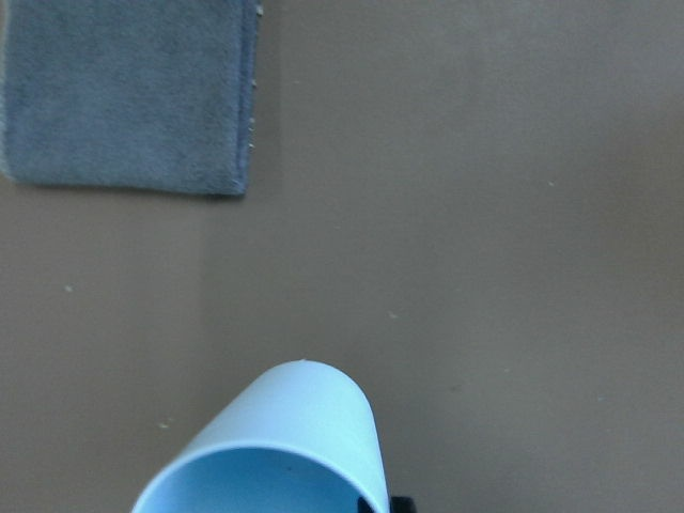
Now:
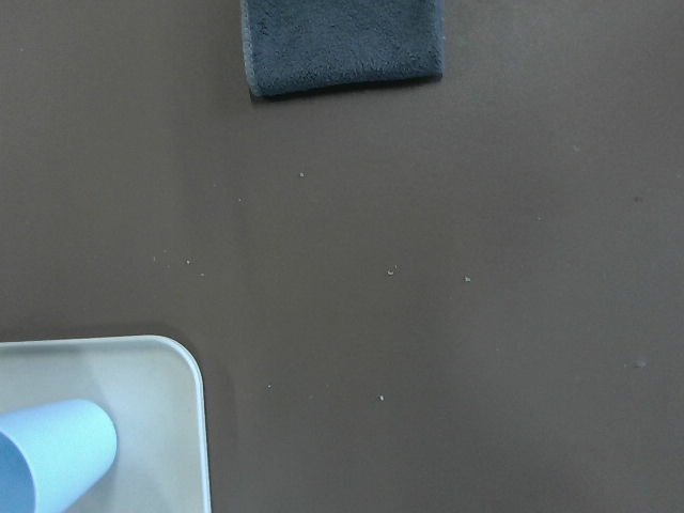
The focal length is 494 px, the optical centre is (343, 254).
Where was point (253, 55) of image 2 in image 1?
[6, 133]
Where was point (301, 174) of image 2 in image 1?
[65, 288]
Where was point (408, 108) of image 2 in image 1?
[198, 229]
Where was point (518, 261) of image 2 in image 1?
hidden
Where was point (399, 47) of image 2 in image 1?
[185, 155]
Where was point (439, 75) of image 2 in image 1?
[239, 195]
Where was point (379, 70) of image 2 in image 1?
[159, 180]
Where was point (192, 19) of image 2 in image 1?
out of view
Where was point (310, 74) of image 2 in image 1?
[74, 170]
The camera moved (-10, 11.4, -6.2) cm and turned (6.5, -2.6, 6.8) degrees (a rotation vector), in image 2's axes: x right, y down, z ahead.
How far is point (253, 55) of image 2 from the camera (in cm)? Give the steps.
Same point in image 1: (6, 133)
Lens distortion: small
Corrected for the turn = (6, 133) rotated by (-6.5, 2.6, -6.8) degrees = (35, 231)
Parallax in x = 35 - 253 = -218 px
Pixels from centre = 35 - 343 = -308 px
Depth = (focal length · move right - pixels from centre · move ahead) / parallax = (494 · (-10) - (-308) · (-6.2)) / (-218) = (-4940 - 1909.6) / (-218) = -6849.6 / (-218) = 31.4 cm
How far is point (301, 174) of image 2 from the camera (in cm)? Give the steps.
Same point in image 1: (65, 288)
Lens distortion: small
Corrected for the turn = (65, 288) rotated by (-6.5, 2.6, -6.8) degrees = (98, 375)
Parallax in x = 98 - 301 = -203 px
Pixels from centre = 98 - 343 = -245 px
Depth = (focal length · move right - pixels from centre · move ahead) / parallax = (494 · (-10) - (-245) · (-6.2)) / (-203) = (-4940 - 1519) / (-203) = -6459 / (-203) = 31.8 cm
